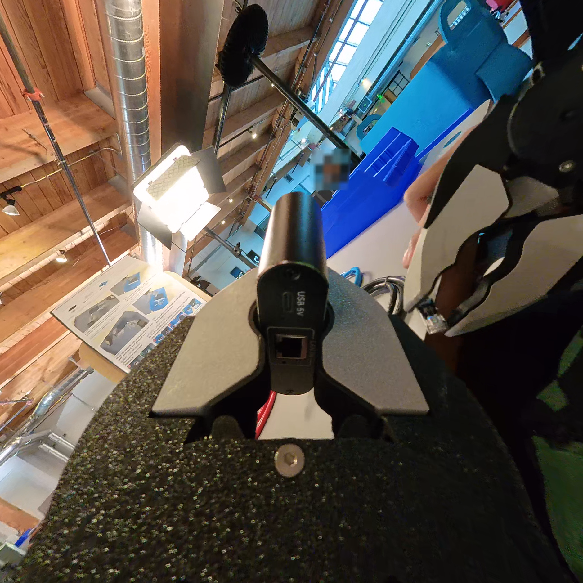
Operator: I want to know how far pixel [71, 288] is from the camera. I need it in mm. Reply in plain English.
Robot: Along the camera's viewing axis, pixel [71, 288] is 3956 millimeters out.
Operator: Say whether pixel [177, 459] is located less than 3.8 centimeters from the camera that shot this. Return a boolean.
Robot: False
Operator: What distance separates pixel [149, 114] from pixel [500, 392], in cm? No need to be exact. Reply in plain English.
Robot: As the crow flies, pixel [149, 114] to pixel [500, 392] is 354 centimeters.
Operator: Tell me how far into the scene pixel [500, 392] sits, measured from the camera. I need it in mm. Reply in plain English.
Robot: Pixel [500, 392] has a depth from the camera of 208 millimeters.
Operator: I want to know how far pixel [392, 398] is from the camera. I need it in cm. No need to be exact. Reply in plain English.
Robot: Seen from the camera, pixel [392, 398] lies at a depth of 7 centimeters.
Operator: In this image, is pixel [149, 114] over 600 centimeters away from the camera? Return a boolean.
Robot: False
